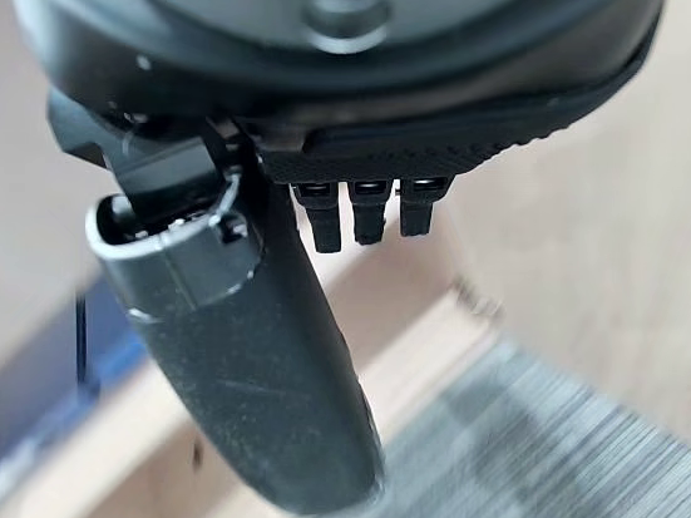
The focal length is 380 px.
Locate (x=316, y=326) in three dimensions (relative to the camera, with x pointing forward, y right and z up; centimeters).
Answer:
(7.1, -0.5, -1.3)

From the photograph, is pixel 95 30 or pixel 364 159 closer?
pixel 95 30

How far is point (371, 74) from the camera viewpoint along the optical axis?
0.047m

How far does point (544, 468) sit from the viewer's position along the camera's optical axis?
0.538 m

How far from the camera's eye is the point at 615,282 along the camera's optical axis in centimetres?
31.1

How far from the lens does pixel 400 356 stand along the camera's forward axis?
647 millimetres

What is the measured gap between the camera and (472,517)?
544 mm

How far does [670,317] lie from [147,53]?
1.226 ft

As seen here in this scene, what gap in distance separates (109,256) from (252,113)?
2.9 centimetres

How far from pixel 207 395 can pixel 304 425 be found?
20 millimetres

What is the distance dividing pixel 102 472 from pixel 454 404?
1.655ft

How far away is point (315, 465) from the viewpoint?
0.256ft

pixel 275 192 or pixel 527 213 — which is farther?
pixel 527 213

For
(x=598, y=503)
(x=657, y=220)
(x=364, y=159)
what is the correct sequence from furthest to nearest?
(x=598, y=503), (x=657, y=220), (x=364, y=159)

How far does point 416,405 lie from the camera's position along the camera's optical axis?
657 mm

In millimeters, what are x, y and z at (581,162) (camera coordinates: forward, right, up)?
(237, 139, 57)

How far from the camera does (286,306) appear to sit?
0.211ft

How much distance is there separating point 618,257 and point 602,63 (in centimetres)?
28.3

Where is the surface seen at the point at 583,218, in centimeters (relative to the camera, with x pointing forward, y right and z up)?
(27.7, 16.5, 2.7)

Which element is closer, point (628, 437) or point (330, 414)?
point (330, 414)

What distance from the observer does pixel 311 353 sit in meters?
0.069

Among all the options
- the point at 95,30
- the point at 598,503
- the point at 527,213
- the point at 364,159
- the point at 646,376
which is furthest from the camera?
the point at 598,503

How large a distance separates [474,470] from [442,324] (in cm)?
22.3
